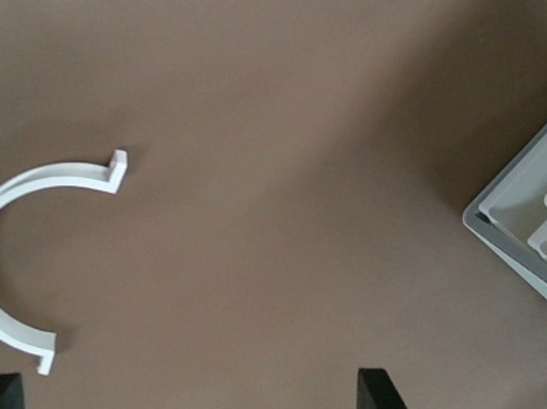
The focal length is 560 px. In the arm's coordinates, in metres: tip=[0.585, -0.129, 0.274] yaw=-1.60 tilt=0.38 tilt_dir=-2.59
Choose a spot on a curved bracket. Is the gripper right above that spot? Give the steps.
Curved bracket: at (97, 177)
Going straight down, the gripper lands at: (133, 110)
Error right in the image ≈ -0.030 m
Error up in the image ≈ -0.043 m
Image right, in the arm's axes = (cos(yaw), sin(yaw)) = (cos(-1.60), sin(-1.60)) = (-0.029, -1.000)
Image up, in the arm's axes = (-sin(yaw), cos(yaw)) = (1.000, -0.029)
Move = error right × image right + error up × image up = -0.030 × (-0.029, -1.000) + (-0.043) × (1.000, -0.029) = (-0.042, 0.031) m
Target = tip + move = (0.585, -0.129) + (-0.042, 0.031) = (0.543, -0.098) m
Distance to move = √((-0.042)² + 0.031²) = 0.052 m
Lined up (within 0.02 m)? 0.052 ≥ 0.02, so no
